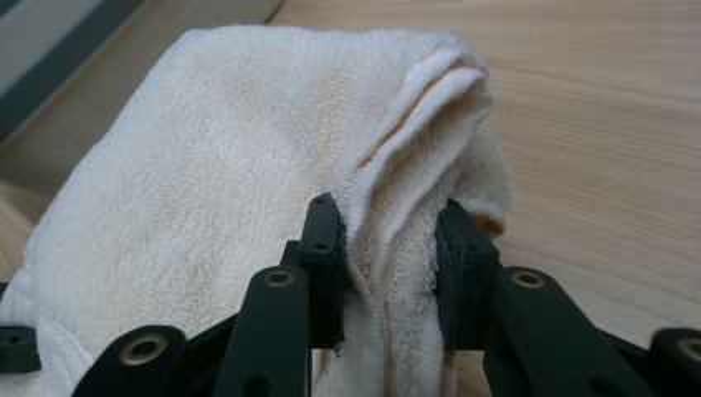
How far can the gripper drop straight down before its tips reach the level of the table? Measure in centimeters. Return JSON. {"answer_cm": 4.7}
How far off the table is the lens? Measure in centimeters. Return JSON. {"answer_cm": 14.4}
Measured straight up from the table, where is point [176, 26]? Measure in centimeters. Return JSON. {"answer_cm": 5.1}
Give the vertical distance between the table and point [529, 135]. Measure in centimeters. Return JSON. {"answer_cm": 0.0}
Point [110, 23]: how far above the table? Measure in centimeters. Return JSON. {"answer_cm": 7.8}
